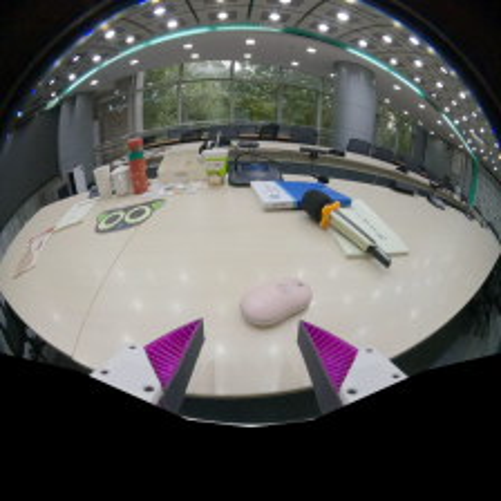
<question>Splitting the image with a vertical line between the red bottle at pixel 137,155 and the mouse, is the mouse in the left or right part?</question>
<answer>Right</answer>
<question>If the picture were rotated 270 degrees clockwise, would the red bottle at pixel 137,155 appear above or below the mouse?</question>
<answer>Below</answer>
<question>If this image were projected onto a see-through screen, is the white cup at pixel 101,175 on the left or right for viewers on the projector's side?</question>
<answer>Left</answer>
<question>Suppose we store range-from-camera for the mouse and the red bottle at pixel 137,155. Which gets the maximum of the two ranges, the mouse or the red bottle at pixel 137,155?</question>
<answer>The red bottle</answer>
